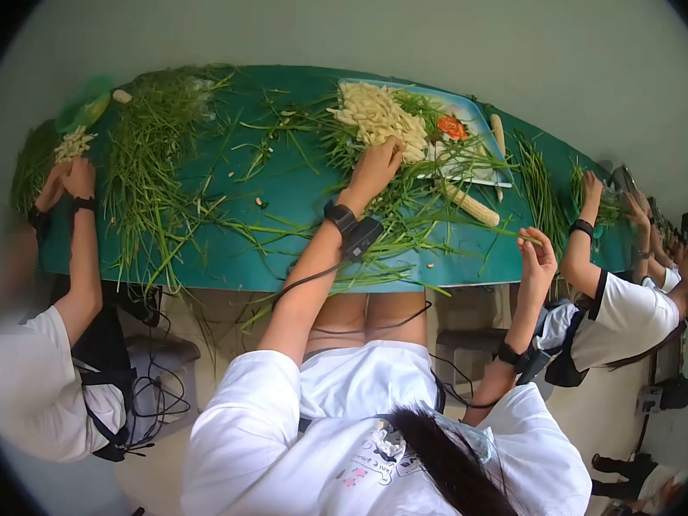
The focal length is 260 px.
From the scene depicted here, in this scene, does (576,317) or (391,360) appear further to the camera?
(576,317)

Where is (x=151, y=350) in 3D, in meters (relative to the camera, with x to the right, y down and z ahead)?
(-0.623, 0.302, 0.645)

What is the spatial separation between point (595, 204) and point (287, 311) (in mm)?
735

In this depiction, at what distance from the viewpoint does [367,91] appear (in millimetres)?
529

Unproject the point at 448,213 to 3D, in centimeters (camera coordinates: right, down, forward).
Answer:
(20.8, -8.8, 49.2)

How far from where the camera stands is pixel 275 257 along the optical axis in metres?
0.43

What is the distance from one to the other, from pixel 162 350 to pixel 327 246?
74.3 cm

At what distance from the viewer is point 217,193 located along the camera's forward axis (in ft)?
1.46

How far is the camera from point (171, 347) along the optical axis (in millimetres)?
758

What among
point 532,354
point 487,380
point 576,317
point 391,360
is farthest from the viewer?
point 576,317

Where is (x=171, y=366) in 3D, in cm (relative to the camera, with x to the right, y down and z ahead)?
(-61.1, 38.6, 72.6)

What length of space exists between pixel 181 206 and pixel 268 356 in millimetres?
337

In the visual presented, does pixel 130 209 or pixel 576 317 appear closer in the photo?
pixel 130 209

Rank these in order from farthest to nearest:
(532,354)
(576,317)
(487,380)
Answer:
(576,317)
(487,380)
(532,354)

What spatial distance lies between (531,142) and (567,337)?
2.123 ft

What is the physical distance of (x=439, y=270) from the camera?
19.10 inches

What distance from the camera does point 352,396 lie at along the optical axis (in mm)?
426

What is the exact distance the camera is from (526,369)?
0.32 metres

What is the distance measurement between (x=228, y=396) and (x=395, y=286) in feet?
1.09

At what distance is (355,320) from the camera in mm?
595

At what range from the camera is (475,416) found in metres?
0.36

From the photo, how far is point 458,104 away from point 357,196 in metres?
0.53
